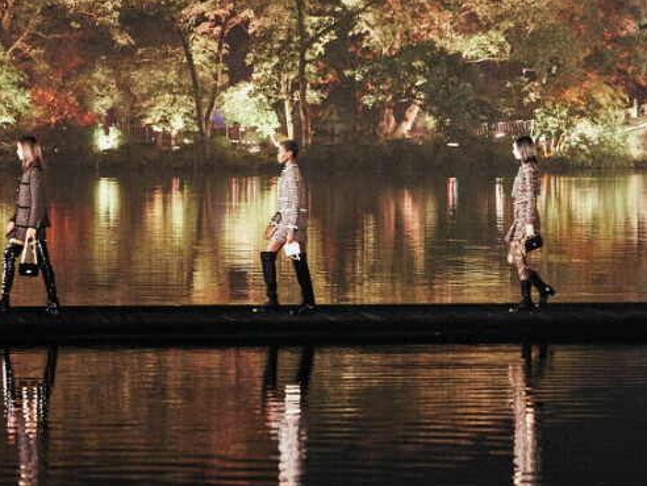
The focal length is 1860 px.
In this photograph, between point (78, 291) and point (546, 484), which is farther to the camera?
point (78, 291)

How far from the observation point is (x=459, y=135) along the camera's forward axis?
74720 millimetres

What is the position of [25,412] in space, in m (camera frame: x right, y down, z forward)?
(-1.90, 1.08, 11.89)

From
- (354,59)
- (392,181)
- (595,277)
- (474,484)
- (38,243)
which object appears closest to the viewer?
(474,484)

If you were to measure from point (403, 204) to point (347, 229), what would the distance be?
36.3 ft

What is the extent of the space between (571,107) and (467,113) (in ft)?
19.5

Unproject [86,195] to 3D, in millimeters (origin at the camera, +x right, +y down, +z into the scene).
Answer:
(-6354, -1267, 49625)

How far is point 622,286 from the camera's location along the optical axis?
21.6 meters

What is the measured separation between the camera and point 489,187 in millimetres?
57113

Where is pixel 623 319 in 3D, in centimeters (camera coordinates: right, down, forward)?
(260, 66, 1612)

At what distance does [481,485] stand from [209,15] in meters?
66.2

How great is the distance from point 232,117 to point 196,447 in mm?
64615

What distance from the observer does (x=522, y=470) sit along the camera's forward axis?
32.8 feet

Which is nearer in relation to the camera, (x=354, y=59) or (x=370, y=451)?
(x=370, y=451)

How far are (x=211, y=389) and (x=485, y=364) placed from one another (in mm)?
2403

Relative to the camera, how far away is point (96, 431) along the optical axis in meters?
11.2

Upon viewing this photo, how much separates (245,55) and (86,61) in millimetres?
6841

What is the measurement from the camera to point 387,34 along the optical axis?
240 feet

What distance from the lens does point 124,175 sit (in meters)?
68.9

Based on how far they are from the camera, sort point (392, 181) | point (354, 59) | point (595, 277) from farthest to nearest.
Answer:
point (354, 59) → point (392, 181) → point (595, 277)

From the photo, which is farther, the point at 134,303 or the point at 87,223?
the point at 87,223

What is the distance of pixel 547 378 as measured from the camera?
1348 cm

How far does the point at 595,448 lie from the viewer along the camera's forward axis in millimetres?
10667
